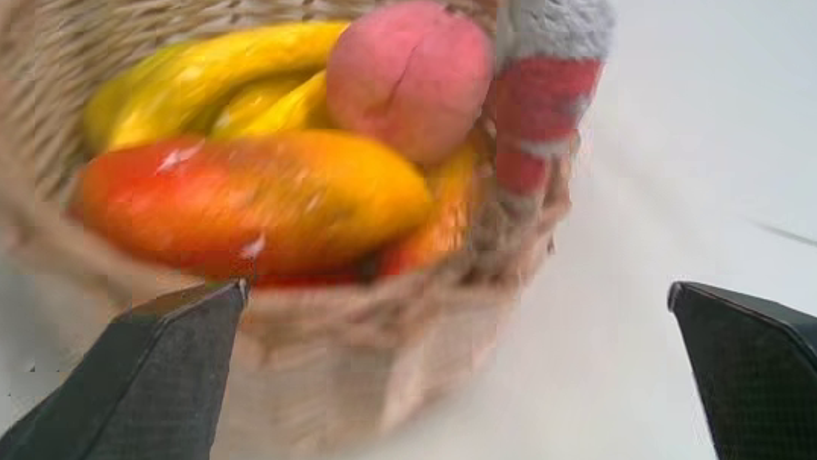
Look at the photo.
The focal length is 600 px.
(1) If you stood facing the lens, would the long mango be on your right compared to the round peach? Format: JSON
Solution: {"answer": "yes"}
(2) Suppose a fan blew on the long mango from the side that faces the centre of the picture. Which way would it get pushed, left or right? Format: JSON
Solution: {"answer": "left"}
